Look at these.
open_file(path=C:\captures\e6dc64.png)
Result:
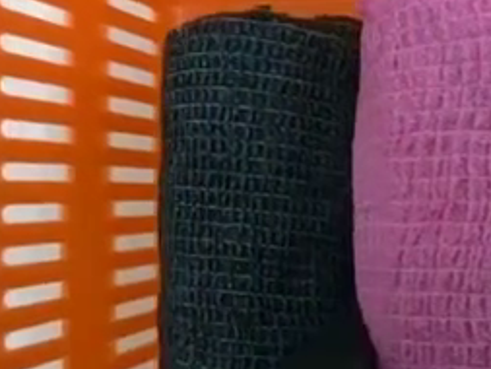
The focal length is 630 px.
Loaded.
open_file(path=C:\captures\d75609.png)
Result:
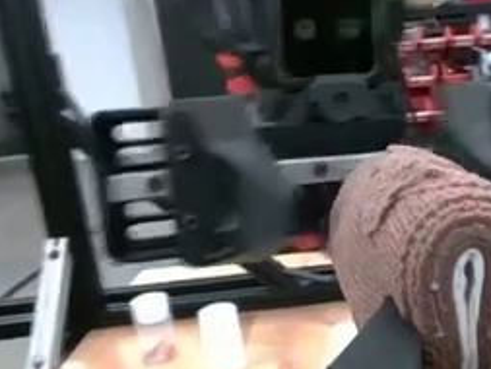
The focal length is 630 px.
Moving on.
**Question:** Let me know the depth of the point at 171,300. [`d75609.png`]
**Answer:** Somewhere near 74.1 cm.

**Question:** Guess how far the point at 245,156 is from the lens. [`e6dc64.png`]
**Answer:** Looks like 9.5 cm.

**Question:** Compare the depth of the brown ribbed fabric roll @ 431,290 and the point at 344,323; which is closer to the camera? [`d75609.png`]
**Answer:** the brown ribbed fabric roll @ 431,290

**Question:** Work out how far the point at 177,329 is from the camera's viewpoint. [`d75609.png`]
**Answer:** I'd estimate 69.8 cm.

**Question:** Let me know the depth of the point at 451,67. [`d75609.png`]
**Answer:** Maybe 220.1 cm.

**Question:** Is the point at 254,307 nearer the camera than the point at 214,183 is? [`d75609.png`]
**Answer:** no

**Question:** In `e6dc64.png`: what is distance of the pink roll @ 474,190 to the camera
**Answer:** Around 7.6 cm.

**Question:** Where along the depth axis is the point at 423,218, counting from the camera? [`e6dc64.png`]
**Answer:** Roughly 7.9 cm.

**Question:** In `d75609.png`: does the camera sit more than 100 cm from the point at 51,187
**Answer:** no

